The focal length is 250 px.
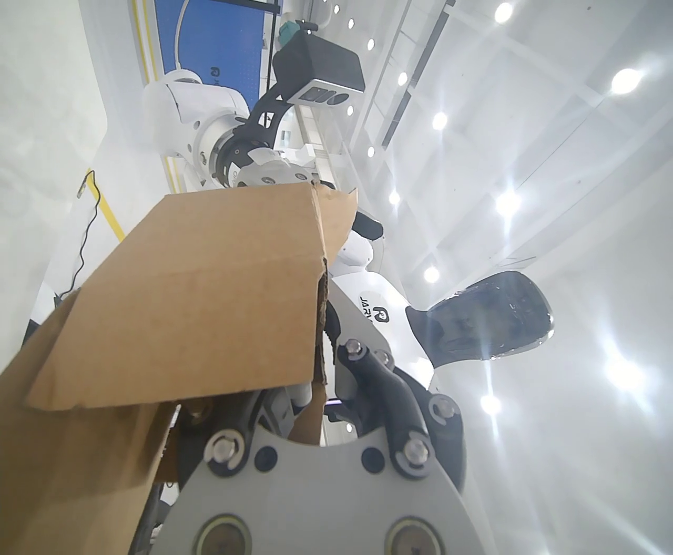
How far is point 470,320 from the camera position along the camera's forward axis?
502mm

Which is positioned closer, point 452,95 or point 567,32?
point 567,32

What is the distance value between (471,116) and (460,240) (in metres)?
2.017

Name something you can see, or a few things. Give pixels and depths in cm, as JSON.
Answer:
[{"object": "carton", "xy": [184, 294], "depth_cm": 6.4}]

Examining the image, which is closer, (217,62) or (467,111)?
(217,62)

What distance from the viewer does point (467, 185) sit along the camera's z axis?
162.80 inches

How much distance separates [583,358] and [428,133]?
167.95 inches

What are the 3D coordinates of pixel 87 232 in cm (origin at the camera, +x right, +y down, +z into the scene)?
(-138.5, -29.3, 141.1)

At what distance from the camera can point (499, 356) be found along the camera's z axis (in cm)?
49.6

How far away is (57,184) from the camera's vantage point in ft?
1.176

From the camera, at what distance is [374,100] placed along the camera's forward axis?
216.84 inches

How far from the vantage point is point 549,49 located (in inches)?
111.48

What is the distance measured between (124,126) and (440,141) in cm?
469.3

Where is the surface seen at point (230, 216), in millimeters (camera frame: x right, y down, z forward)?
(-37, -26, 100)

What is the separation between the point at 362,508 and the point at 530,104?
4.915m

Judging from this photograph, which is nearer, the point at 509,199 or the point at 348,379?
the point at 348,379

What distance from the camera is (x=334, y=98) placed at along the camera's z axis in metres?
0.187

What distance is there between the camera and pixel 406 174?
519.1cm
